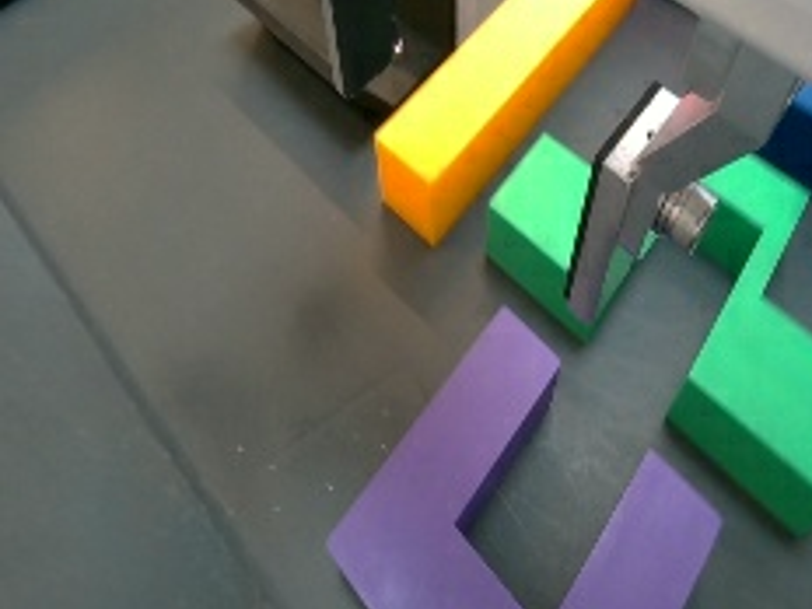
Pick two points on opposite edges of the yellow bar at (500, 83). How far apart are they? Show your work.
Real span ≈ 5.5 cm
Edges: (460, 50), (541, 117)
Span in the image = √((541 - 460)² + (117 - 50)²) = 105 px
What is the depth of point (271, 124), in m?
0.32
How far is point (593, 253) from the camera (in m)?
0.13
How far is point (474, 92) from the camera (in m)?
0.27
